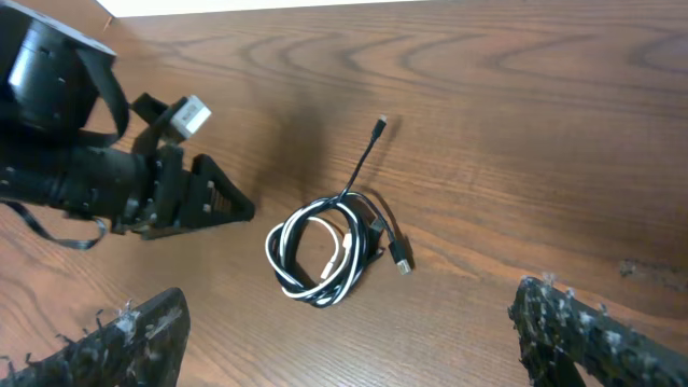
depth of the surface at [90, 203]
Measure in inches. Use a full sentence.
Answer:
The distance between the lens and the surface at [90, 203] is 9.8 inches.
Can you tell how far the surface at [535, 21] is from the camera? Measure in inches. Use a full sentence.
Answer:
The distance between the lens and the surface at [535, 21] is 15.7 inches.
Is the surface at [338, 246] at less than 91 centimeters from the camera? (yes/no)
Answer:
Yes
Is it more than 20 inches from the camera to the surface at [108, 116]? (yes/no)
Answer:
Yes
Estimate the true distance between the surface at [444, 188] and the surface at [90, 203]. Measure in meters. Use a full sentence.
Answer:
The Euclidean distance from the surface at [444, 188] to the surface at [90, 203] measures 0.306 meters.
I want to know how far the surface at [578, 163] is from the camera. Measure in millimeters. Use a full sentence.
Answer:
Measured from the camera, the surface at [578, 163] is 321 millimeters away.
